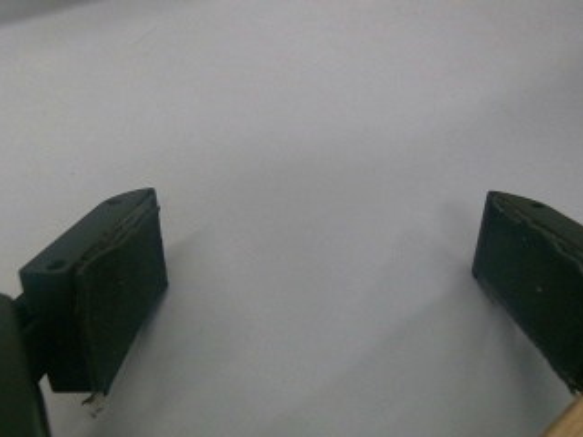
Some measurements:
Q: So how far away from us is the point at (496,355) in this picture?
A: About 9 cm
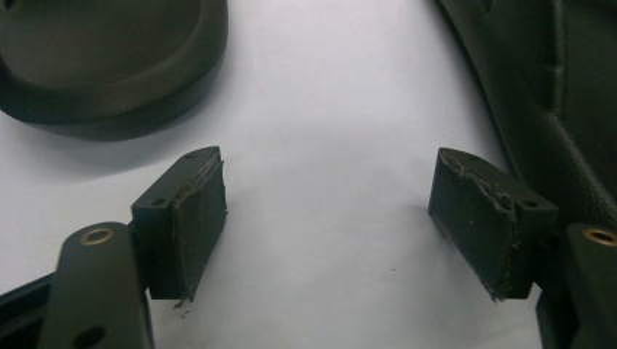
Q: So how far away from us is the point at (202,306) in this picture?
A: About 10 cm
